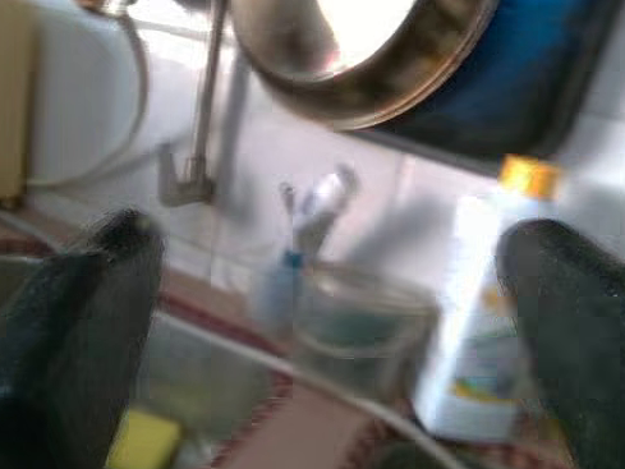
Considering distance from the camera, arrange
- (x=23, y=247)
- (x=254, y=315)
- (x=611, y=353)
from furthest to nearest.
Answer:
(x=23, y=247) > (x=254, y=315) > (x=611, y=353)

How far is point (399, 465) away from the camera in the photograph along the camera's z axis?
1.398 ft

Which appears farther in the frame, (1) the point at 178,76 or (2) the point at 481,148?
(1) the point at 178,76

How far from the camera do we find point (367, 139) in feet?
1.66

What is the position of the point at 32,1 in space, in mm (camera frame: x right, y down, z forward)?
(-372, -309, 647)

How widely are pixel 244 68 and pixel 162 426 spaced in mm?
393

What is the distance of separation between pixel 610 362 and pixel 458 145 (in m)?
0.39

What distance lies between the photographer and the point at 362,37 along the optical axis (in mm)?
404

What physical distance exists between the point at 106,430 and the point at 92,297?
0.071 feet

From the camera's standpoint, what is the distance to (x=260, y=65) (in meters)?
0.47

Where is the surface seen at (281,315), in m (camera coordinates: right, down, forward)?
(-0.031, 0.078, 0.510)

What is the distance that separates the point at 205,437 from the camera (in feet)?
1.74

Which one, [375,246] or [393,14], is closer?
[393,14]

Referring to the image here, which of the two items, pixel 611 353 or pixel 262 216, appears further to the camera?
pixel 262 216

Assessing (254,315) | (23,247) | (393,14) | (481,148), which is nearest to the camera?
(393,14)

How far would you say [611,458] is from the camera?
7.3cm

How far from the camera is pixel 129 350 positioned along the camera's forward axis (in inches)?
3.27

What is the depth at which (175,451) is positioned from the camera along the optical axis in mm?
537

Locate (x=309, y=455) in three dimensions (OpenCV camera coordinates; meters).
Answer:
(-0.002, 0.157, 0.373)

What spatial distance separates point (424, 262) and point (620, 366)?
44.2cm

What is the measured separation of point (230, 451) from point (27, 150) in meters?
0.54

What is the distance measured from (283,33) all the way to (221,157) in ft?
0.57

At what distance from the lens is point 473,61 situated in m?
0.41
